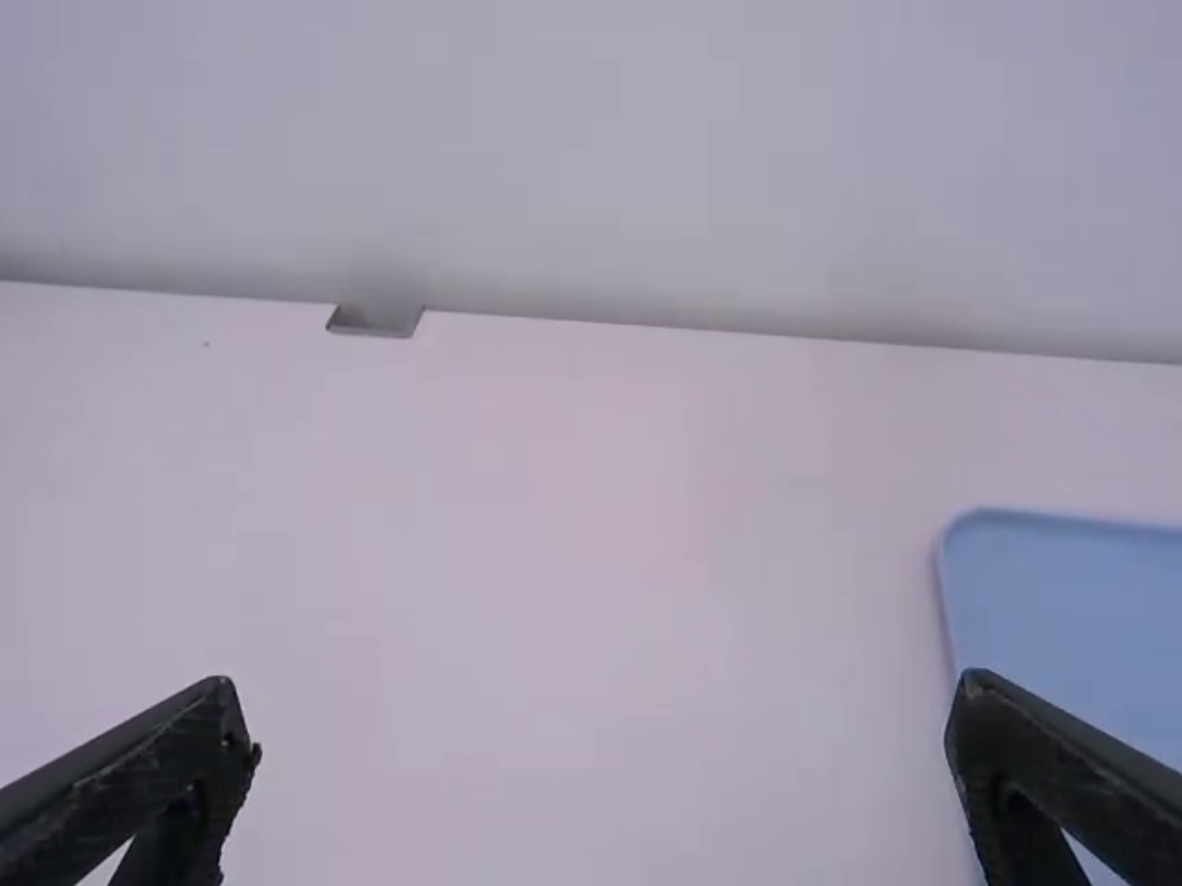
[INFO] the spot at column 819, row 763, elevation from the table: 0 cm.
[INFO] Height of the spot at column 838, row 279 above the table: 3 cm.
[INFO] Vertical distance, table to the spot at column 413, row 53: 16 cm.
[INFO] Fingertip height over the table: 23 cm.
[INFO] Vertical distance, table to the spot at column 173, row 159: 9 cm.
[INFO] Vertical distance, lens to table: 32 cm.
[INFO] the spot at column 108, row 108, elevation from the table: 13 cm.
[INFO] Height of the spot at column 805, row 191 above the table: 9 cm.
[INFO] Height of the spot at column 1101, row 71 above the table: 17 cm.
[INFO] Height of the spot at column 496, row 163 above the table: 10 cm.
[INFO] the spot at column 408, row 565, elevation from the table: 0 cm.
